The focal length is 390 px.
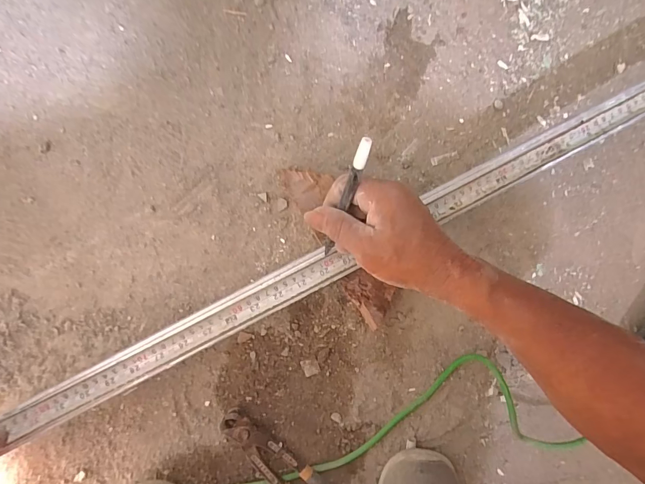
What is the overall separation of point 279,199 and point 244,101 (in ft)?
0.362

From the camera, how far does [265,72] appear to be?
44.8cm

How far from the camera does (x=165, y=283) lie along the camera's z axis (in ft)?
1.413

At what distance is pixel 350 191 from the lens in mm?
311

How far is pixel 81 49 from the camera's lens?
43.5cm

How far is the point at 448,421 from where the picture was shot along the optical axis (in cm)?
43.9

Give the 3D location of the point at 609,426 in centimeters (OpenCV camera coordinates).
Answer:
(19.0, 12.2, 22.6)

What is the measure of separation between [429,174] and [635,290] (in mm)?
317

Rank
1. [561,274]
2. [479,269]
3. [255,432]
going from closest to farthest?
[479,269] < [255,432] < [561,274]

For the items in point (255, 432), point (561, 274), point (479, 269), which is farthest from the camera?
point (561, 274)

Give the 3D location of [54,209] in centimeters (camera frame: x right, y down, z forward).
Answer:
(-26.8, -2.9, 42.9)

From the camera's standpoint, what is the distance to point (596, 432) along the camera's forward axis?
240 mm

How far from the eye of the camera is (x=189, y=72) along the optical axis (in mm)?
442

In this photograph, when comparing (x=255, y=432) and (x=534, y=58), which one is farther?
(x=534, y=58)

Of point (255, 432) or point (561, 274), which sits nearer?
point (255, 432)

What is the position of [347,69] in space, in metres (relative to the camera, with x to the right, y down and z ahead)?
(0.030, -0.189, 0.448)

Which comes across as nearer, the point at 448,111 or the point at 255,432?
the point at 255,432

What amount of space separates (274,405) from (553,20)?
56.8 centimetres

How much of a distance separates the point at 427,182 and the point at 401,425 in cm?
28.9

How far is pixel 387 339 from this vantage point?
1.439 ft

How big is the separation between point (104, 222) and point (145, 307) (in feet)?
0.316

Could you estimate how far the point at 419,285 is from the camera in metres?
0.298

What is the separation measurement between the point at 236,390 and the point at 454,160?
36.5cm
